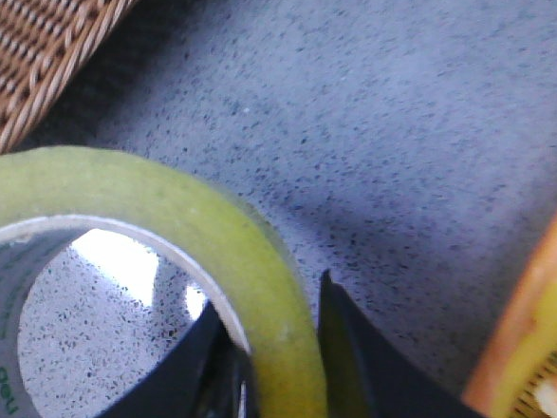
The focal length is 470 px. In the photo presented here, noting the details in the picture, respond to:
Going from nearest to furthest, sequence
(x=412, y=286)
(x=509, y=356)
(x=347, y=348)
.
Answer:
(x=347, y=348)
(x=509, y=356)
(x=412, y=286)

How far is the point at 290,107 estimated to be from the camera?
0.854 feet

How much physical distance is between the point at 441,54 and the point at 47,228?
0.768ft

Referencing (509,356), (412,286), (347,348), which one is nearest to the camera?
(347,348)

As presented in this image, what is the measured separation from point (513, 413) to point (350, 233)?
108 millimetres

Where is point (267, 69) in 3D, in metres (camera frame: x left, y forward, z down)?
(0.006, 0.263, -0.079)

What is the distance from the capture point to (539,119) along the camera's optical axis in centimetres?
25.8

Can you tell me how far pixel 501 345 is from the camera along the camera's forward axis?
0.18 meters

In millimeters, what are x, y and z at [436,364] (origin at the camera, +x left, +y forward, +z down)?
(-81, 245, 79)

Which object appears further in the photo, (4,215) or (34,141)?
(34,141)

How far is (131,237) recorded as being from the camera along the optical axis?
3.90 inches

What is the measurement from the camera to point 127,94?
0.858 ft

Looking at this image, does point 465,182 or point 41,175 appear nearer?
point 41,175

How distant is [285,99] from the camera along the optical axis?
0.856 feet

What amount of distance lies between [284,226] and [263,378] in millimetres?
157

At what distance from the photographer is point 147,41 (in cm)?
26.5

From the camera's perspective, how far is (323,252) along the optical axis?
0.824ft

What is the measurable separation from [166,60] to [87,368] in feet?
0.56

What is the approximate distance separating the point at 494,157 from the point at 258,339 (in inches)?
8.15

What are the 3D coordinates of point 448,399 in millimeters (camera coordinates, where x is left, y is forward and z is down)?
(-25, 69, 27)

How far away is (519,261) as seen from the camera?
25.0 cm

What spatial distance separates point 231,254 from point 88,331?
0.18 meters
